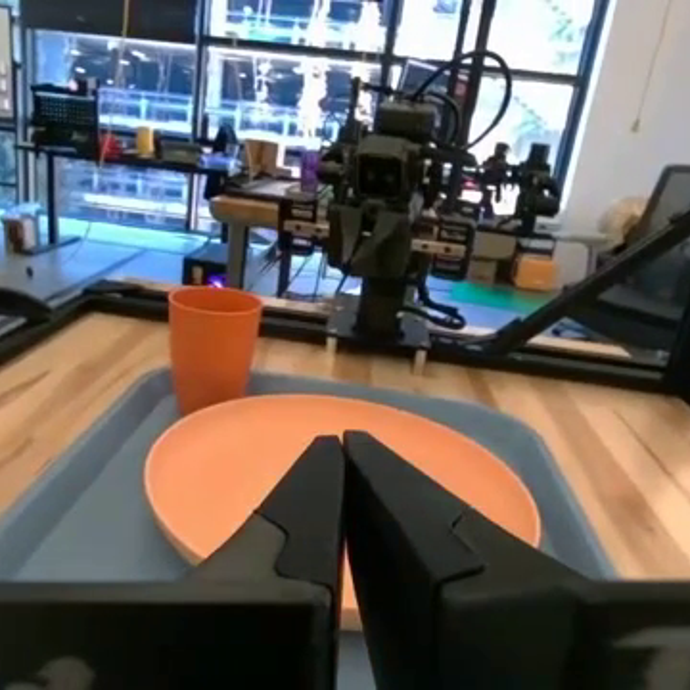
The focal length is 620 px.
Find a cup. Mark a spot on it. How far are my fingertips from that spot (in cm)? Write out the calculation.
Where the fingertips would meet: at (339, 461), depth ≈ 11.0 cm
Cup: at (209, 380), depth ≈ 49.6 cm
Ahead = object depth - fingertip depth = 49.6 - 11.0 = 38.6 cm
Right of the fingertips ≈ -6.7 cm
Down from the fingertips ≈ 0.3 cm
Distance = sqrt(ahead^2 + right^2 + down^2) = sqrt(38.6^2 + (-6.7)^2 + 0.3^2) = 39.2 cm
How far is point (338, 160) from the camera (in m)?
0.599
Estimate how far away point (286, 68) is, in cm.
399.8
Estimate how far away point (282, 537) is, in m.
0.067
